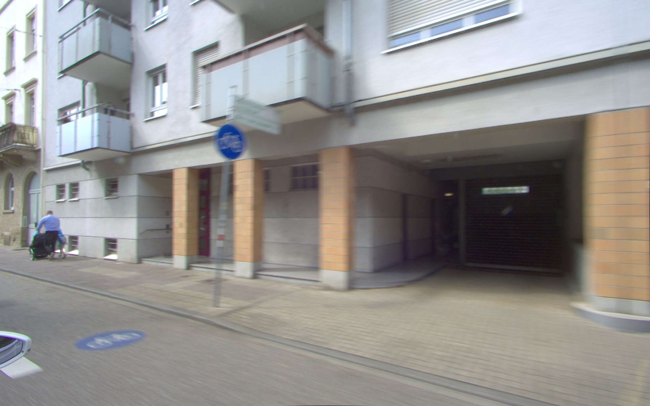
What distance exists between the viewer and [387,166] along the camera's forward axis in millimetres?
8649

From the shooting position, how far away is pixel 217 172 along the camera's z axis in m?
10.8

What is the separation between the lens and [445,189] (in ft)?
45.6

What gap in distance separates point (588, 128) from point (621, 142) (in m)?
1.28

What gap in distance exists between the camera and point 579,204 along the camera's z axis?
8.28m

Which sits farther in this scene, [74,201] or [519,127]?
[74,201]

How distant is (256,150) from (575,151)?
7.37 metres

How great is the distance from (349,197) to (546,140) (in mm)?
4569

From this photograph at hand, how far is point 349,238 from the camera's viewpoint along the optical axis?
6.71 m

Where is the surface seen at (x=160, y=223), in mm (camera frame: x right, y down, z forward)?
(-5683, 486, 11480)

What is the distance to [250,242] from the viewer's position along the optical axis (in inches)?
317

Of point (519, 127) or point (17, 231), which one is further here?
point (17, 231)

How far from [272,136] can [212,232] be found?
4.55 meters

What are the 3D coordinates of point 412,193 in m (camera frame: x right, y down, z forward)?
(2.70, -0.48, 10.31)

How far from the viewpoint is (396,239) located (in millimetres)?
9103

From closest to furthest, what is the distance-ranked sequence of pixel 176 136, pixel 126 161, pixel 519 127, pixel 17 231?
pixel 519 127, pixel 176 136, pixel 126 161, pixel 17 231

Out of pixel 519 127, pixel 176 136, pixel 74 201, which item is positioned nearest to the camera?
pixel 519 127

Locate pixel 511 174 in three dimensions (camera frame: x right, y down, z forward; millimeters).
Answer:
(6027, -1086, 10751)

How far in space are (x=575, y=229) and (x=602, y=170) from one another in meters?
4.61

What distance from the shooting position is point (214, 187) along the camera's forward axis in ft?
35.4

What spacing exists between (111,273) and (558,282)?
36.1 ft

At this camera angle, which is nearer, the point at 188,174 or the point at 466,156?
the point at 466,156

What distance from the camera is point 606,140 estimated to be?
448cm
